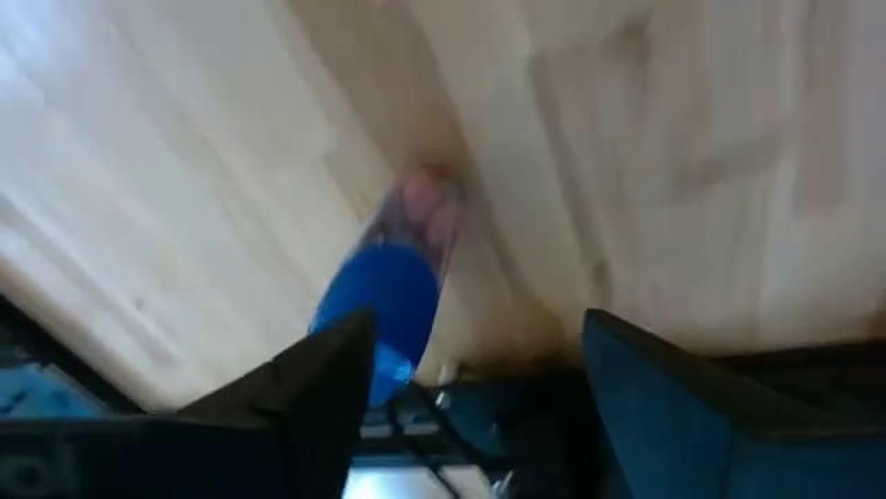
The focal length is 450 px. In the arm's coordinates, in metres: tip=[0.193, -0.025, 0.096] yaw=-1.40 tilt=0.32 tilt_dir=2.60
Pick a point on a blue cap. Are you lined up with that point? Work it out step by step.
Blue cap: pixel (399, 283)
Going straight down, the gripper lands at: (522, 160)
Error right in the image ≈ -0.033 m
Error up in the image ≈ -0.016 m
Image right, in the arm's axes = (cos(yaw), sin(yaw)) = (cos(-1.40), sin(-1.40)) = (0.170, -0.985)
Image up, in the arm's axes = (-sin(yaw), cos(yaw)) = (0.985, 0.170)
Move = error right × image right + error up × image up = -0.033 × (0.170, -0.985) + (-0.016) × (0.985, 0.170) = (-0.021, 0.030) m
Target = tip + move = (0.193, -0.025) + (-0.021, 0.030) = (0.172, 0.005) m
Distance to move = √((-0.021)² + 0.030²) = 0.037 m
Lined up (within 0.02 m)? 0.037 ≥ 0.02, so no
